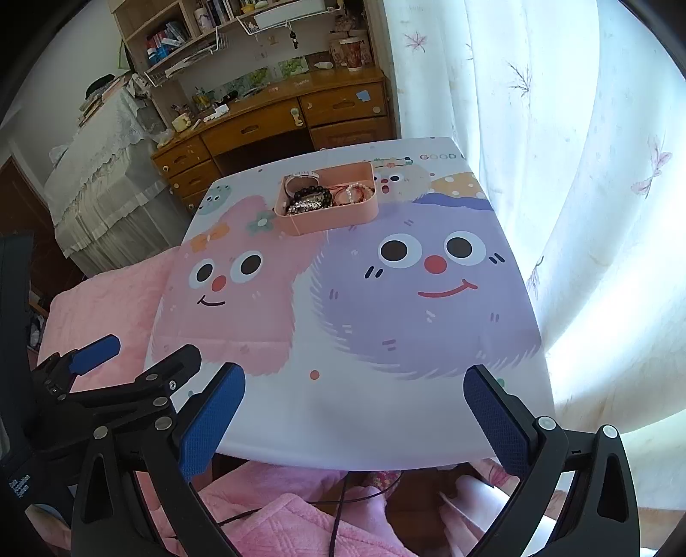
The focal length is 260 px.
- Quick one: how much further out is pixel column 482, row 204 than pixel column 442, row 409? Report lengths in cm.
= 14.2
- Tell me how far it is between pixel column 482, row 204 and pixel column 410, row 400. Report lengths in cm.
= 35.9
- Pixel column 155, row 232 is how far from the camera? Report lengths in cm.
= 123.5
- Estimate the camera's range to pixel column 358, row 350. Report lengths in cm.
= 33.3
- Between pixel column 410, row 400 and pixel column 302, row 143, what's closest to the camera?
= pixel column 410, row 400
- please estimate depth for pixel column 174, row 394
Report lengths in cm.
= 34.1
